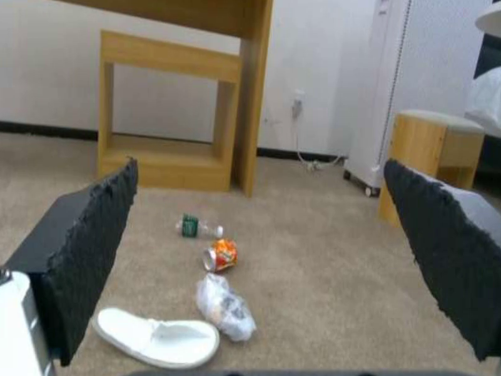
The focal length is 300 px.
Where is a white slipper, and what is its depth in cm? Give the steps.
Pixel: (176, 345)
Opposite edges: (96, 331), (216, 349)
Size in pixels = √((216 − 96)² + (349 − 331)²) = 121 px
True size ≈ 25.3 cm
Distance = focal length × true size / size in pixels = 300 × 25.3 / 121 = 62.7 cm
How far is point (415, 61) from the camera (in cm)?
162.4
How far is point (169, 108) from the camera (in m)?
1.890
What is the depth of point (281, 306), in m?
0.818
